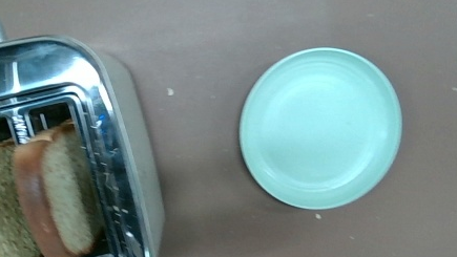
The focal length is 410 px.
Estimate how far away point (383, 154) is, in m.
0.511
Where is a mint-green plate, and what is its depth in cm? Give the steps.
Position in the image: (322, 124)
Edges: (262, 186), (378, 71)
Apparent size = sqrt((378 - 262)^2 + (186 - 71)^2) = 163 px
True size: about 19.7 cm
Depth = focal length * true size / apparent size = 410 * 19.7 / 163 = 49.6 cm
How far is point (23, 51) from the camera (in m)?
0.315
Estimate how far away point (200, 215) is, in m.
0.536
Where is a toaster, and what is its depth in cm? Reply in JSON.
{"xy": [8, 89], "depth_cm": 31.8}
